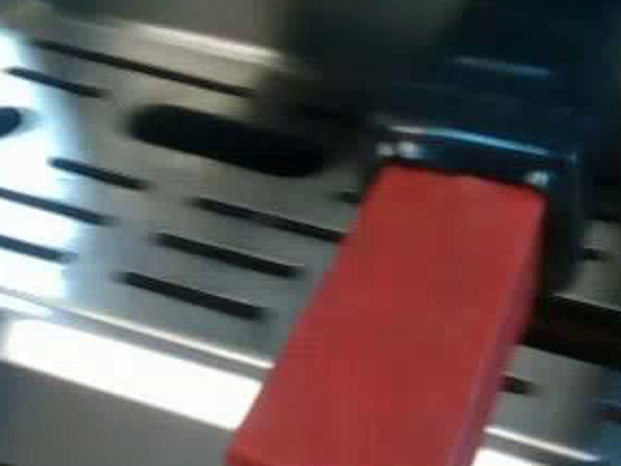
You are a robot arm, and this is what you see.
The actual distance between the steel espresso machine @ (57, 236) and the metal holder @ (395, 364) is close to 19 centimetres.
The steel espresso machine @ (57, 236) and the metal holder @ (395, 364) differ in depth, and the closer of them is the metal holder.
Taking depth into account, the spot at pixel (591, 42) and the spot at pixel (210, 427) are 13 centimetres apart.
The distance from the camera to the spot at pixel (567, 397) is 26 centimetres.
The distance between the camera and the spot at pixel (144, 138) comes out to 34 centimetres.
The distance from the camera to the spot at pixel (591, 42) is 16 centimetres.
Measured from the camera, the spot at pixel (210, 427) is 26 centimetres away.
